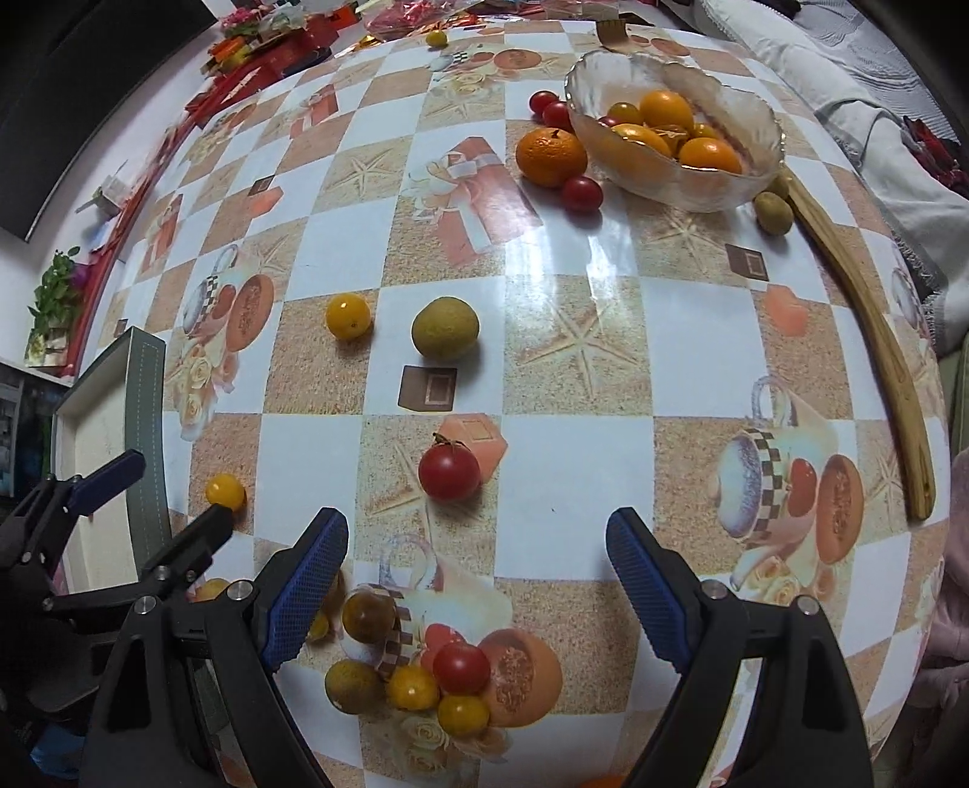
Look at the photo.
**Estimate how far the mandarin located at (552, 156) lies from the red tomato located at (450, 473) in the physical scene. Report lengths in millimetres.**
Best guess: 155 mm.

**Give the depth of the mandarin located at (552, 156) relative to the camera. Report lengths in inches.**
The depth is 5.8 in.

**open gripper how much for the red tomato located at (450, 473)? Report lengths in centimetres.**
I'd say 2.4 cm.

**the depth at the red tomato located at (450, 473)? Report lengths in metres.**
Maybe 0.133 m.

